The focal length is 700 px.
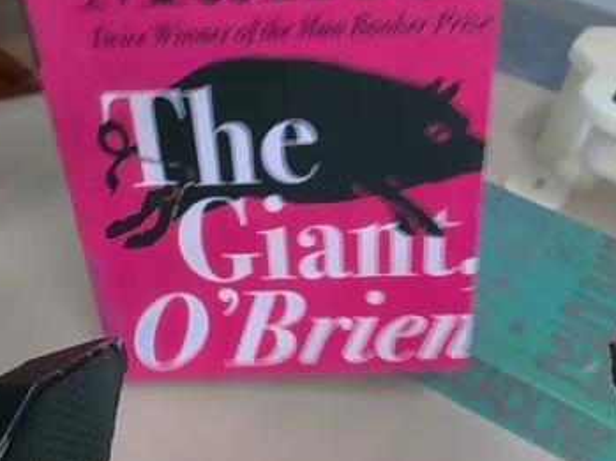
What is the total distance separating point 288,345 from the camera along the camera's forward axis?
0.284 m

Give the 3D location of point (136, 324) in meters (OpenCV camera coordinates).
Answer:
(-0.068, 0.038, 0.277)

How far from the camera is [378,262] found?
26.3 cm

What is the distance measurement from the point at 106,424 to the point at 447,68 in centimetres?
16.9

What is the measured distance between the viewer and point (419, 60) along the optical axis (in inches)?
8.85

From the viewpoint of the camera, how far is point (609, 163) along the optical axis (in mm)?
460

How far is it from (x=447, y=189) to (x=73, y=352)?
0.583 ft

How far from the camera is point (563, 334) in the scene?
0.350 meters

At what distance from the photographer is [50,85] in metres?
0.230

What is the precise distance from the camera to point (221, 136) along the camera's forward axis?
0.780ft

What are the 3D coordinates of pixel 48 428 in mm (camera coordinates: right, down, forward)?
(-28, 21, 73)

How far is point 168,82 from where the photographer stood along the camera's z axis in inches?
9.04

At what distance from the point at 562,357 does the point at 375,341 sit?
107 millimetres

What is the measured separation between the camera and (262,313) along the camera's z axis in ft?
0.900

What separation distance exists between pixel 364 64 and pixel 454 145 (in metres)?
0.042

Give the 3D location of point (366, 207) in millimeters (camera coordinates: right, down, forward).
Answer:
(21, -8, 250)

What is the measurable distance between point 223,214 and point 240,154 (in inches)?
0.96
